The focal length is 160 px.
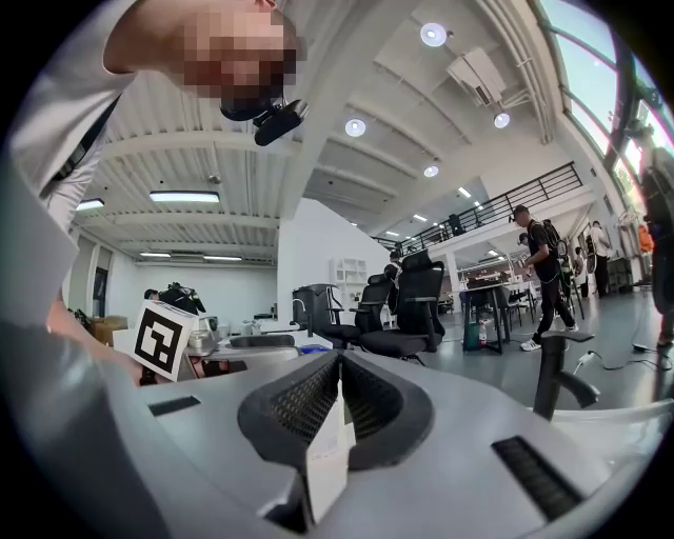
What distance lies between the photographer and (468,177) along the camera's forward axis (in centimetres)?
423.6

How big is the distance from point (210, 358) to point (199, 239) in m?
5.000

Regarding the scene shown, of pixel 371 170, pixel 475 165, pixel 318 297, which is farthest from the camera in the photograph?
pixel 371 170

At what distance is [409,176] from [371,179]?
1.688 m

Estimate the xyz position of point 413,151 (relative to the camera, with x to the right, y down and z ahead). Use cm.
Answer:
(267.7, -451.5, 480.2)

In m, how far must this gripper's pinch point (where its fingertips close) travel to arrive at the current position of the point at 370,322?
1.348

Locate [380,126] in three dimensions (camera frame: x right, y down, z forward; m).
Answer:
(1.248, -4.643, 3.965)

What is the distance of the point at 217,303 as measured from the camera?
13.598 ft

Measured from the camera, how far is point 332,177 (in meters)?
5.697

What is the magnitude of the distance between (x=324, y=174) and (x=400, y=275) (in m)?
5.598

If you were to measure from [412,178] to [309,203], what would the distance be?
5.176 metres

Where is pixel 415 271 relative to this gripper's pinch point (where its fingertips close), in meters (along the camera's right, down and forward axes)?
(0.670, -0.057, 1.247)

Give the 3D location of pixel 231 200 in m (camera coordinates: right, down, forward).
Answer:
(-1.895, -1.219, 2.267)

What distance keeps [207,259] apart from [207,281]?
0.694 meters

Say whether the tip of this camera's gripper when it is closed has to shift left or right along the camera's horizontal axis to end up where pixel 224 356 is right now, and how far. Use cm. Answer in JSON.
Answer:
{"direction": "left", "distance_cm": 11.7}

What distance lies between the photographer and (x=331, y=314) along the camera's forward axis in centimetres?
236.7

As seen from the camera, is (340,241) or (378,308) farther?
(340,241)

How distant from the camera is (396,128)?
12.685 feet

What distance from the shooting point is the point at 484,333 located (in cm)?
144.3

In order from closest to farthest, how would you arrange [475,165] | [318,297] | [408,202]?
[318,297] < [475,165] < [408,202]

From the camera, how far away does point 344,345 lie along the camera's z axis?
154.2 cm

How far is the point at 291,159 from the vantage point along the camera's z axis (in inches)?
67.43

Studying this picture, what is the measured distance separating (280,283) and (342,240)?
212.9 centimetres

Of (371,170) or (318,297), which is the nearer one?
(318,297)

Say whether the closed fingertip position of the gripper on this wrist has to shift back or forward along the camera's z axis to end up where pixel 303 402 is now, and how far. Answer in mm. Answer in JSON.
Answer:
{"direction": "back", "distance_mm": 35}

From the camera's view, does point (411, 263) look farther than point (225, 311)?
No

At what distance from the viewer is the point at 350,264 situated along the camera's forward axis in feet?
13.033
